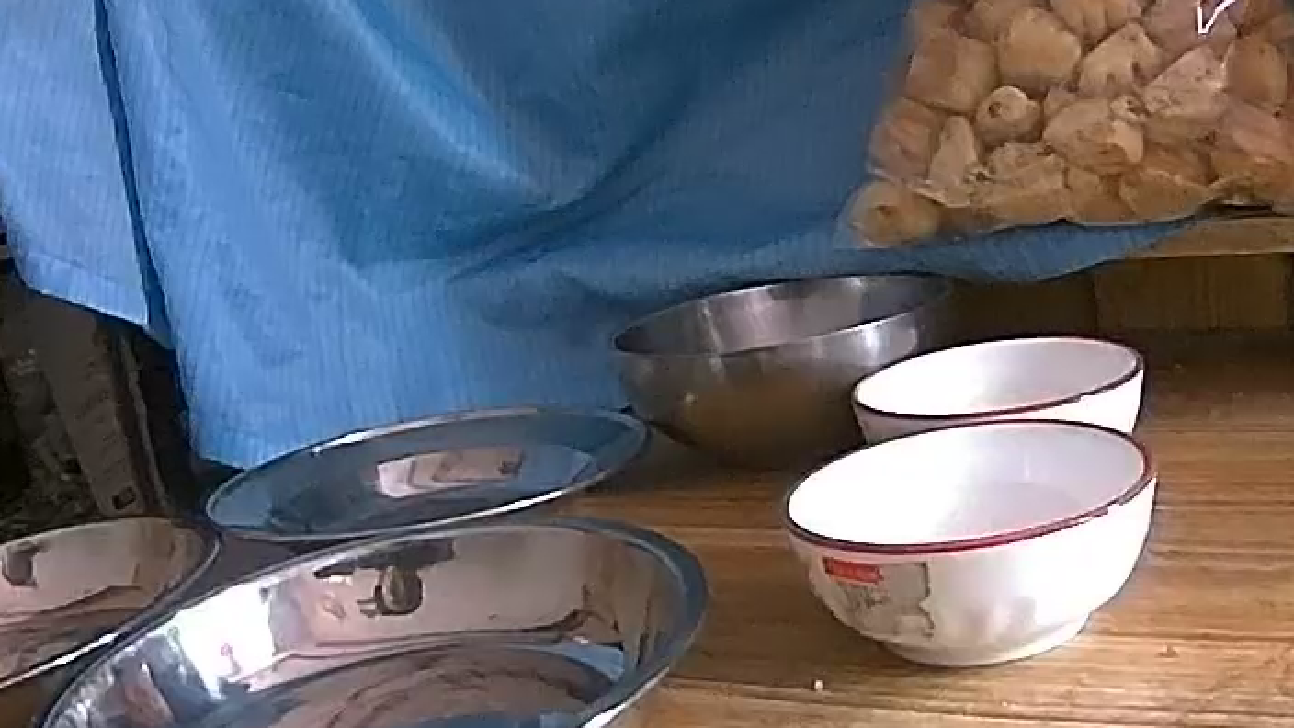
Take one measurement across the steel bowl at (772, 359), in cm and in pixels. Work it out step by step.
True size ≈ 11.0 cm
Opposite edges: (626, 397), (917, 354)
Apparent size = √((917 − 626)² + (397 − 354)²) = 294 px
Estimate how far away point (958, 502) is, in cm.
37.5
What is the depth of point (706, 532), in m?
0.458
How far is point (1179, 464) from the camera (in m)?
0.436
